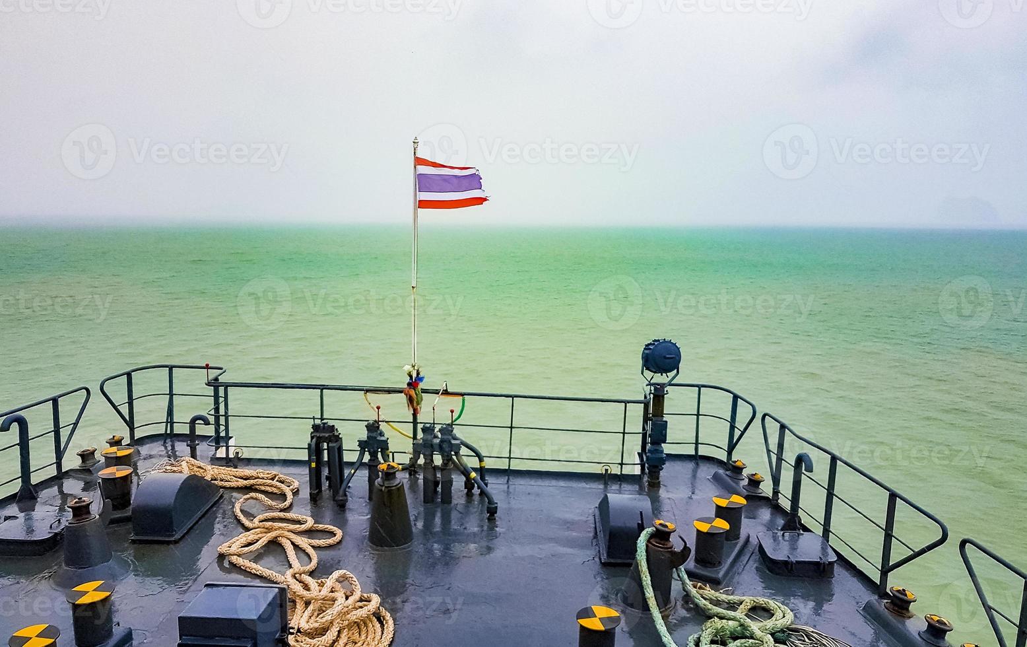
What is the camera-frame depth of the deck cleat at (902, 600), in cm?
481.2
